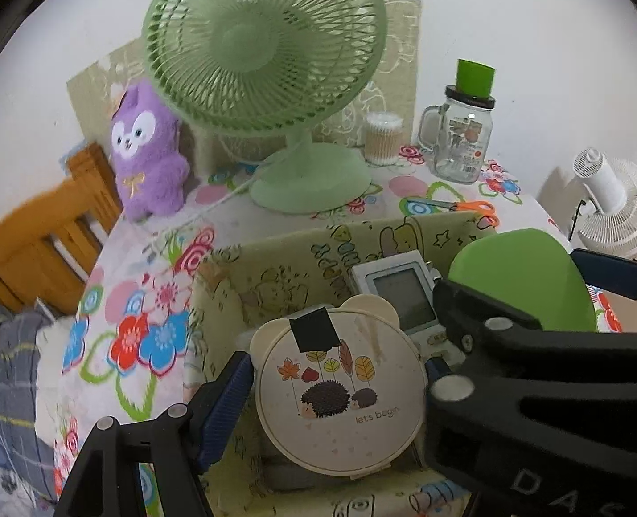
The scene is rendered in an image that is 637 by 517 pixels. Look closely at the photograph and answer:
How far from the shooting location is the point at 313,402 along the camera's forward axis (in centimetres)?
9.9

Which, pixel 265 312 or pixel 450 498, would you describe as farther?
pixel 265 312

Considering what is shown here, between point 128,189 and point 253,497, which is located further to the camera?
point 128,189

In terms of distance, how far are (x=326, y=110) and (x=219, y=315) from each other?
0.201m

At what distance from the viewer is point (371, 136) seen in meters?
0.379

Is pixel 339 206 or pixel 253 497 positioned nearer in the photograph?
pixel 253 497

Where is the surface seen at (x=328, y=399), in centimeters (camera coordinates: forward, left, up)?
(10.0, -0.4, -5.6)

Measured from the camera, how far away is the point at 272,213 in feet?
1.128

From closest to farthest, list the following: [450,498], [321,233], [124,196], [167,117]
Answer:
1. [450,498]
2. [321,233]
3. [167,117]
4. [124,196]

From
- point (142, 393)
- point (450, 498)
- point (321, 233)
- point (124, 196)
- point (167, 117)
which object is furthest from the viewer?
point (124, 196)

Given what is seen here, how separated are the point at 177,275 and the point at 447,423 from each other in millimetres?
314

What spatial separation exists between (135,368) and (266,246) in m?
0.196

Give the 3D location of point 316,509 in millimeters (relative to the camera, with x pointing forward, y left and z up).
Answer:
(72, 3, -95)

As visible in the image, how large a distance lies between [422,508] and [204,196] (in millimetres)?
439

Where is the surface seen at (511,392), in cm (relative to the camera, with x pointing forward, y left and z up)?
(3.7, -3.5, -2.4)

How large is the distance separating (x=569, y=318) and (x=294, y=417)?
0.135m

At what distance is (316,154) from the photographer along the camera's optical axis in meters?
0.389

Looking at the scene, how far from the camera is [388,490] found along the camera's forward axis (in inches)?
3.04

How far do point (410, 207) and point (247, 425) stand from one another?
301 millimetres

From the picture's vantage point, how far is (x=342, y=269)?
0.183 meters

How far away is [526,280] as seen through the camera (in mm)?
96

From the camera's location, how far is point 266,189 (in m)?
0.361

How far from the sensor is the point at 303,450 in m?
0.088
